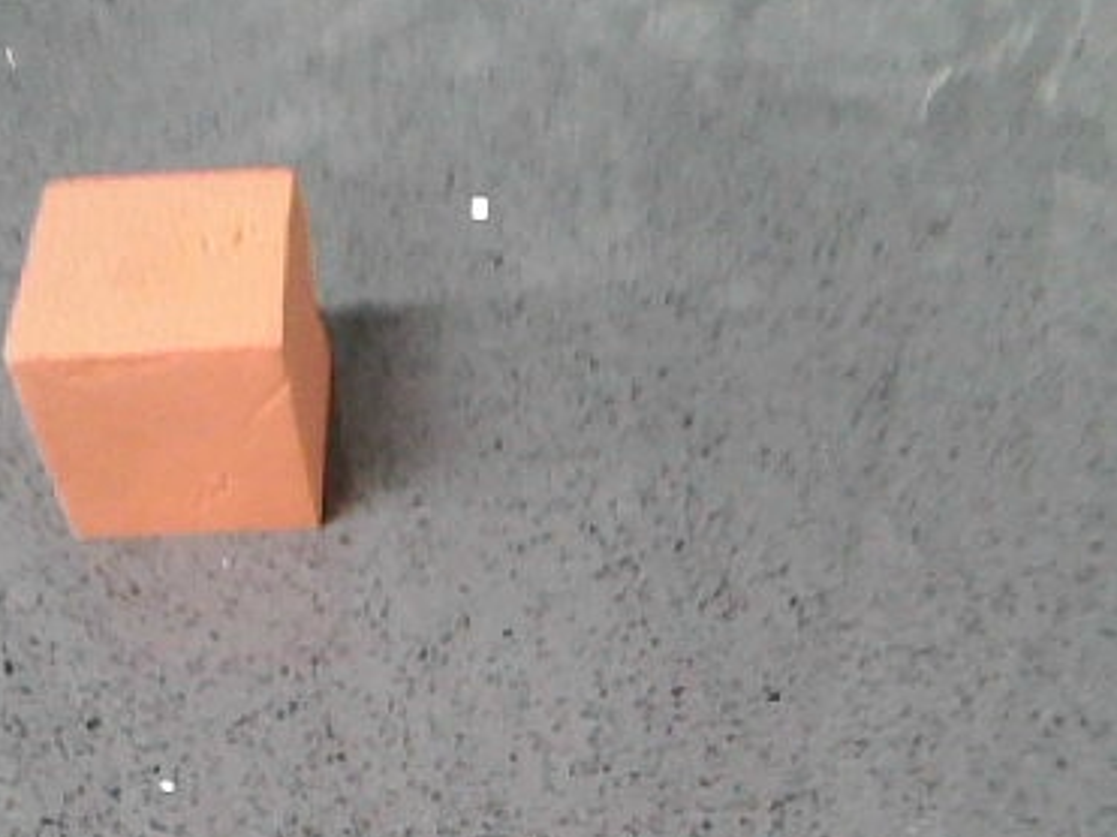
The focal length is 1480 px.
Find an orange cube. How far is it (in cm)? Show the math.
Pixel: (170, 365)
Edge pixels: (159, 176), (177, 531)
Size in pixels = √((177 − 159)² + (531 − 176)²) = 355 px
Physical size ≈ 8.3 cm
Distance from the camera = focal length × physical size / size in pixels = 1480 × 8.3 / 355 = 34.6 cm
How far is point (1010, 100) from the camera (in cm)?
44.5
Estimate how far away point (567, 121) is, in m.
0.453
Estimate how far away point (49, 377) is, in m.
0.318
